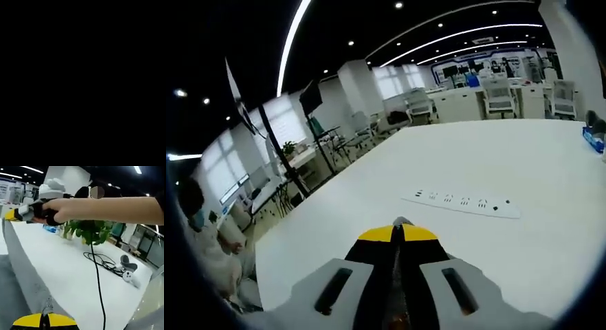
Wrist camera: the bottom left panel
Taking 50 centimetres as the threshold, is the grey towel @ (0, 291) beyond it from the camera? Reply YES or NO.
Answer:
NO
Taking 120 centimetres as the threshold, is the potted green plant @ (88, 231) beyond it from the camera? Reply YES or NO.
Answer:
NO
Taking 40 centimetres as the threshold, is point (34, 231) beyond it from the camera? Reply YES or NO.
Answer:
YES
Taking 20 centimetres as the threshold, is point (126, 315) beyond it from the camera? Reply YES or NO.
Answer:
YES
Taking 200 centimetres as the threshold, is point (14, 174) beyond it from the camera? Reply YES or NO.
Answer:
YES
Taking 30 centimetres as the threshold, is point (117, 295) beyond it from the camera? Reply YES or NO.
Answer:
YES
